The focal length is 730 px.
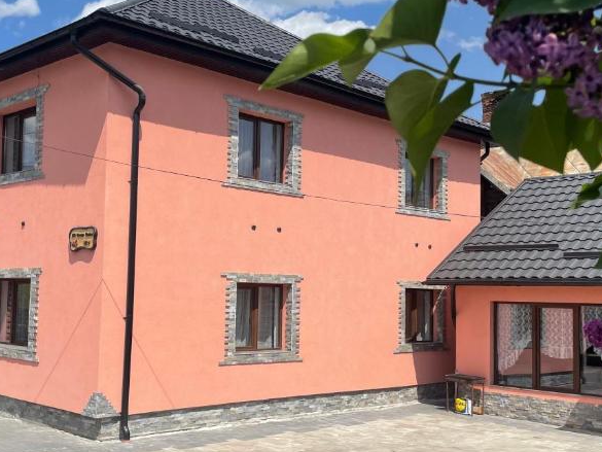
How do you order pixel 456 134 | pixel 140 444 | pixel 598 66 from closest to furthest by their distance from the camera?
1. pixel 598 66
2. pixel 140 444
3. pixel 456 134

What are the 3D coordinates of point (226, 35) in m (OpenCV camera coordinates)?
(-1.40, -3.55, 13.74)

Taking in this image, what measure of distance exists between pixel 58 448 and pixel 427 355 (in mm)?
9109

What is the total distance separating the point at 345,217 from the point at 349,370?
3.12 m

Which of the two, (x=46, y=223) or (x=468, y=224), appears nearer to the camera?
(x=46, y=223)

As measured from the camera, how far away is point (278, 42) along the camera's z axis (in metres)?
15.7

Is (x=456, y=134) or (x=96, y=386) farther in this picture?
(x=456, y=134)

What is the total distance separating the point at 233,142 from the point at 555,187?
834cm

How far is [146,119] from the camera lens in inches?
473

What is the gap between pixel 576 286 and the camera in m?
13.8

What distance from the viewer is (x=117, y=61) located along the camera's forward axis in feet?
38.7

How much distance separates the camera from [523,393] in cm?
1431

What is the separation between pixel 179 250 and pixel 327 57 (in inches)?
457

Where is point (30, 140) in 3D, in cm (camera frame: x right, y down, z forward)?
(-520, -164, 1380)

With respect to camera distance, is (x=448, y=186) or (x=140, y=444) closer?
(x=140, y=444)

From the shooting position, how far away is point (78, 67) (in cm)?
1221

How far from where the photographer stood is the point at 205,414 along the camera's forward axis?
485 inches

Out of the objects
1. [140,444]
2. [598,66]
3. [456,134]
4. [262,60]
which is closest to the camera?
[598,66]

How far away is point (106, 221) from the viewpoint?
37.2ft

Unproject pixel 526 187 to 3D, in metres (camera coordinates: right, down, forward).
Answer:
(5.36, -0.90, 17.92)

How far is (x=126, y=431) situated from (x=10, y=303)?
14.3 feet

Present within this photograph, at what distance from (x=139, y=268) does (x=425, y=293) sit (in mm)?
7861

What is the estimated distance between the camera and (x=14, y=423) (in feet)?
39.6
